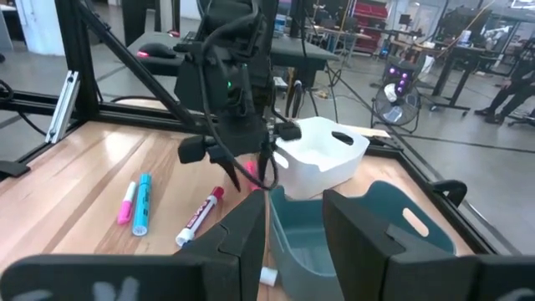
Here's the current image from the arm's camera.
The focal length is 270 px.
If I tell the robot to shift its gripper rightward in the camera frame, will that help it reach the pink marker at [186, 234]?
no
As the wrist camera sees it, which direction, right or left, takes the gripper away from contact with the pink marker at [186, 234]?
right
Swinging the camera right or left: which one points it more away from the blue marker at [140, 225]?
right
